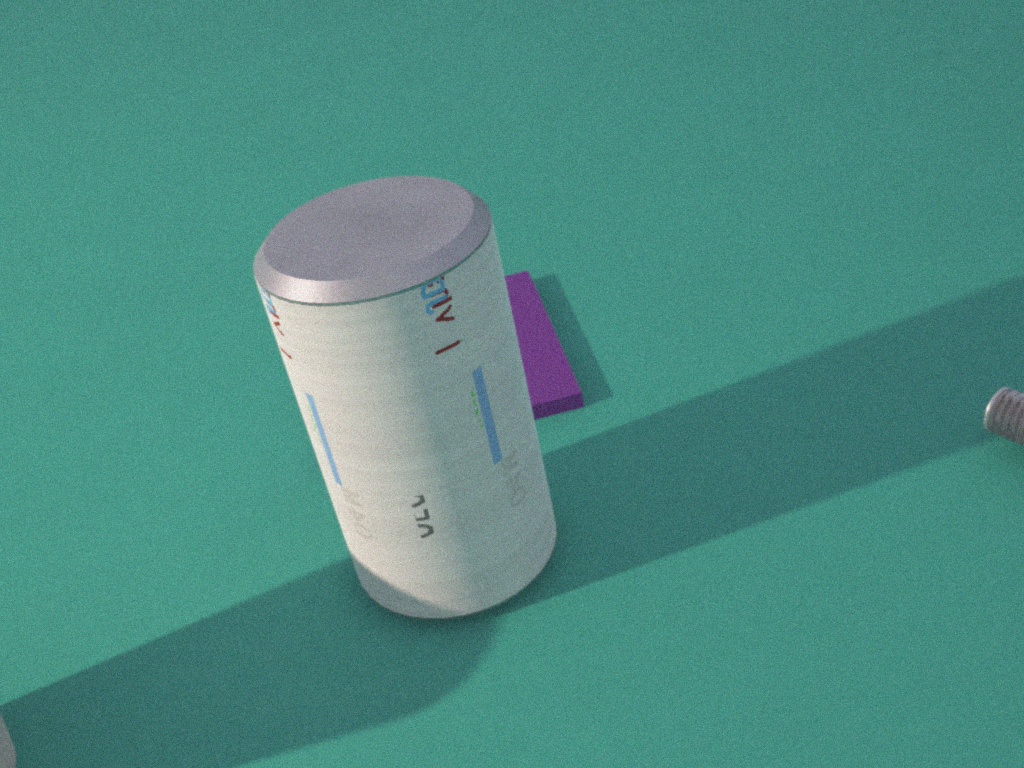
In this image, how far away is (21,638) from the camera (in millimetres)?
397

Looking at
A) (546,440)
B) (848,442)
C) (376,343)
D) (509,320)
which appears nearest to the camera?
(376,343)

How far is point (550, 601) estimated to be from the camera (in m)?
0.368

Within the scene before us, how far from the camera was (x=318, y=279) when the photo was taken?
304mm

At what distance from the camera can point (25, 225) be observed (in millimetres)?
683

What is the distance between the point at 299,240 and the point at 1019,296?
0.925ft

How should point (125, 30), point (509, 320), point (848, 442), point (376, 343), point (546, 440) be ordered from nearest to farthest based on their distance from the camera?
1. point (376, 343)
2. point (509, 320)
3. point (848, 442)
4. point (546, 440)
5. point (125, 30)

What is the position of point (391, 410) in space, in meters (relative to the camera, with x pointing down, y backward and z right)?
(0.007, -0.319, -0.032)

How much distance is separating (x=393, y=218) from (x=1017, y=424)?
8.01 inches

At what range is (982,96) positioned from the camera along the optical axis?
601 mm

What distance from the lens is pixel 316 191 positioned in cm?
65.0

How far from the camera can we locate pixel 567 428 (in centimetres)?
43.8

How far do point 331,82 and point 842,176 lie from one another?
37.1 cm

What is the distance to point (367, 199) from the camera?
33.8 centimetres

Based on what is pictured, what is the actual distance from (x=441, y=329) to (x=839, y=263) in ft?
0.802

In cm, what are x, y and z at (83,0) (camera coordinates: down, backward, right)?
(-34.7, -108.7, -38.8)

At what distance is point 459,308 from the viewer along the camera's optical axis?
31.1cm

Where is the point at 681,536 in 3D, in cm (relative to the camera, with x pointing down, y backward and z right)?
(4.8, -38.1, 5.4)

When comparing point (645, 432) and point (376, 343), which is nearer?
point (376, 343)

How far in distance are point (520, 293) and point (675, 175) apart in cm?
12.8

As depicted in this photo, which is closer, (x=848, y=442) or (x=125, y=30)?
(x=848, y=442)

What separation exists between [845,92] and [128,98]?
19.28 inches
